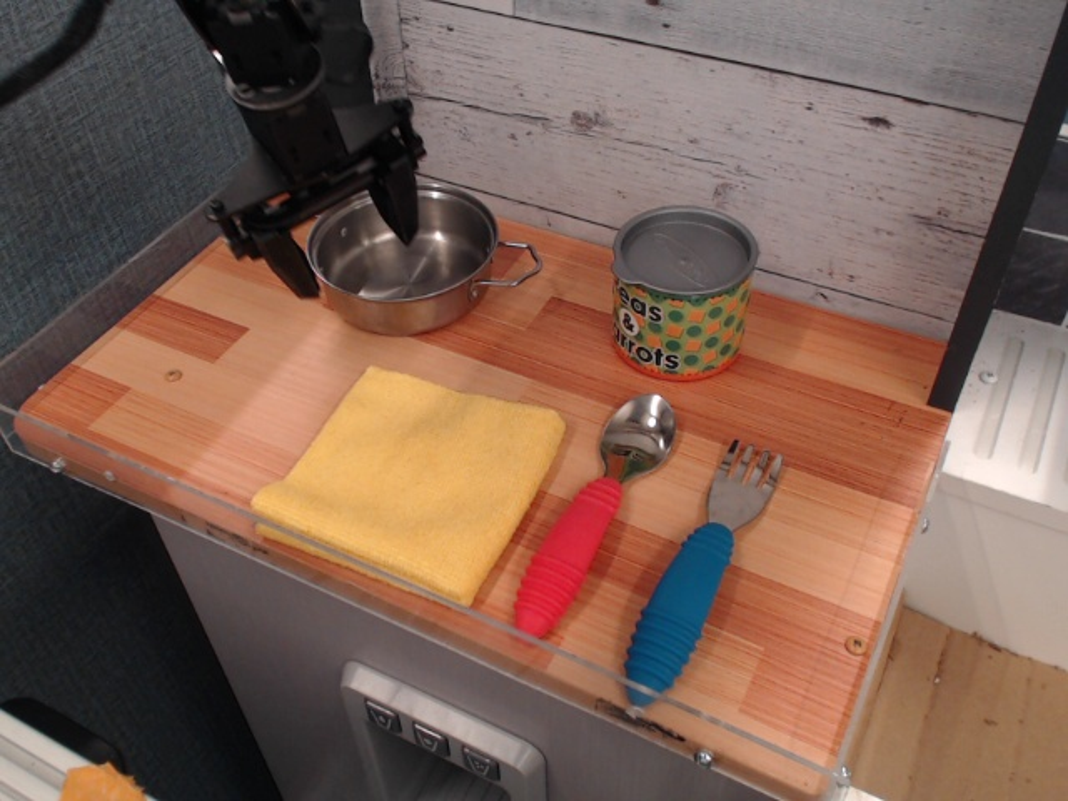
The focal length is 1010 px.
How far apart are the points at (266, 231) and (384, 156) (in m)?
0.06
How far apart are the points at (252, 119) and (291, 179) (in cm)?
2.9
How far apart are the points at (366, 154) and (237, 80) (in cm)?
8.1
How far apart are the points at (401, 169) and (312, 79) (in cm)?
6.9
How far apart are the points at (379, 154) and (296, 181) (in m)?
0.05
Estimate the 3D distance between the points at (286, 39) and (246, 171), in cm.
7.8
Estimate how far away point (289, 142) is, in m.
0.42
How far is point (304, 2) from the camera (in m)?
0.38
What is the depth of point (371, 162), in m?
0.47
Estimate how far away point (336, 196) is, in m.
0.46
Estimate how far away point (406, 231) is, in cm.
49.1
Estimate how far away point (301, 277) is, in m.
0.47
